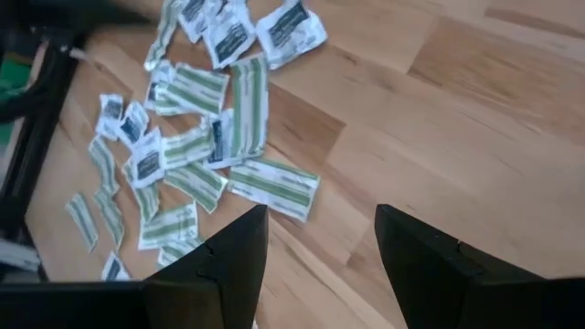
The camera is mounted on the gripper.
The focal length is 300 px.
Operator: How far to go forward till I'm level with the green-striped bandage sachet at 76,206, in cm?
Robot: About 25.7 cm.
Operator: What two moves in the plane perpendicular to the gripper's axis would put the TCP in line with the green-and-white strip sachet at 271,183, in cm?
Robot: It's 3.1 cm to the left and 3.8 cm down in the gripper's frame.
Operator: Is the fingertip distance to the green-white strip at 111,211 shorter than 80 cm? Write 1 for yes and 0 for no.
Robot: 1
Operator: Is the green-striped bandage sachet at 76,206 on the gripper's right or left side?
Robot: My answer: left.
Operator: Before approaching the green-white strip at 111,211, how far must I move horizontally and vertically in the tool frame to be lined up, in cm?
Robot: The in-plane displacement from the gripper axis to the green-white strip at 111,211 amounts to 23.3 cm to the left and 11.9 cm down.
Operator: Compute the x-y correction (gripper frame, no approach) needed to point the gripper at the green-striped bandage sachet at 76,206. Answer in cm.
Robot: The alignment correction needed for the green-striped bandage sachet at 76,206 in gripper coordinates is 31.3 cm to the left and 13.9 cm down.
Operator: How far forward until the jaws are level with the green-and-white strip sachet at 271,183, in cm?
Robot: Around 11.2 cm to go.
